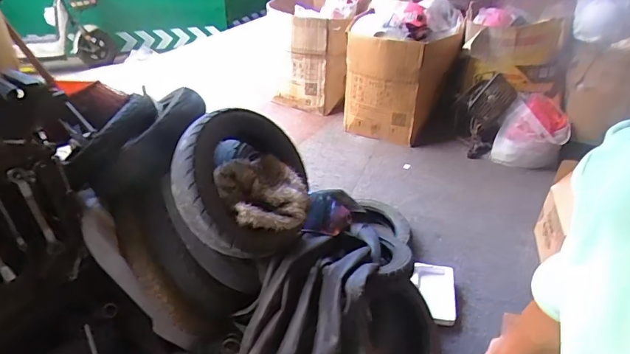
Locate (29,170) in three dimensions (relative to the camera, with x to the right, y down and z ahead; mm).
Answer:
(-573, -13, 880)

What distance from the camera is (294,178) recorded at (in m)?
1.14

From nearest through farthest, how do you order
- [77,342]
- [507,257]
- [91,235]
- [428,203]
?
[91,235] < [77,342] < [507,257] < [428,203]

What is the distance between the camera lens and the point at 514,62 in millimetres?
2217

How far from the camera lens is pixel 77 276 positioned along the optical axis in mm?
1117

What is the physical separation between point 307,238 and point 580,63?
1775mm

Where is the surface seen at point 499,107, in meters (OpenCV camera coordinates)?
(0.967, -0.365, 2.293)

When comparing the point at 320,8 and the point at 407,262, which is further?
the point at 320,8

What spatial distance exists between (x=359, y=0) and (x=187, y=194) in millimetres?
1688

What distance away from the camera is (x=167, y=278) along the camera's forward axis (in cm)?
107.1

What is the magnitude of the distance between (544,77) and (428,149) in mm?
673

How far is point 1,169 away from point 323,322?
76.1 centimetres

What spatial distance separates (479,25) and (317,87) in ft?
3.11

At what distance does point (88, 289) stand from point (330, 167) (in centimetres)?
134.5

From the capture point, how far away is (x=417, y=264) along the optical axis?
1675 millimetres

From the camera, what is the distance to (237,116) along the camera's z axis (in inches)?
42.67

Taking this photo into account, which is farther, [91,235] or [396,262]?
[396,262]

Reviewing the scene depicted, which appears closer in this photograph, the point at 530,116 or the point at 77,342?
the point at 77,342

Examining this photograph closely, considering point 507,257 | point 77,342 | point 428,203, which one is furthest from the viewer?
point 428,203

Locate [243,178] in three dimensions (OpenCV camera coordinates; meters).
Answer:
(-0.178, 0.005, 1.094)

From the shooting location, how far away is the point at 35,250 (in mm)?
971

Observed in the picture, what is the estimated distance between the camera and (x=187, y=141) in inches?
38.14

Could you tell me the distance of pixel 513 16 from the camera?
7.829 ft
